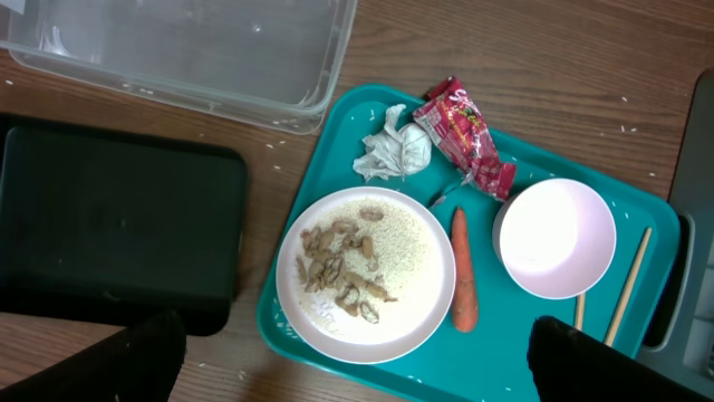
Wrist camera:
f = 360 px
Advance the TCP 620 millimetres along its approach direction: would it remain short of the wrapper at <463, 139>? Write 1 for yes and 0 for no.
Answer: 0
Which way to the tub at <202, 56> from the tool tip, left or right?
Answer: I'm going with left.
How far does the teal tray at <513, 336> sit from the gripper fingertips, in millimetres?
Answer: roughly 378 millimetres
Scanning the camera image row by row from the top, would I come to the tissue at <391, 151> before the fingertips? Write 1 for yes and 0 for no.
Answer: 1.
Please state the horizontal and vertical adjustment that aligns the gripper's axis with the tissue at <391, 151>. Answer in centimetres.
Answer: Aligning the claw with the tissue at <391, 151> in the gripper's own frame takes 3.2 centimetres to the right and 4.1 centimetres down.
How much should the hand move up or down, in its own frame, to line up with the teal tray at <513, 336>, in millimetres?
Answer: Move the gripper 244 millimetres down.
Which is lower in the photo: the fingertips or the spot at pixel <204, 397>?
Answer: In the photo, the spot at pixel <204, 397> appears lower than the fingertips.
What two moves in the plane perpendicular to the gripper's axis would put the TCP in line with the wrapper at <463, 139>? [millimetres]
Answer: The gripper should go 106 millimetres to the right and 31 millimetres down.
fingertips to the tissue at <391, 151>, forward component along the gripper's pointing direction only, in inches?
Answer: 10.8 inches more.
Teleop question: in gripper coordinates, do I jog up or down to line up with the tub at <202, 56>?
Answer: To aim directly at the tub at <202, 56>, the end effector must shift, in its own frame, up.
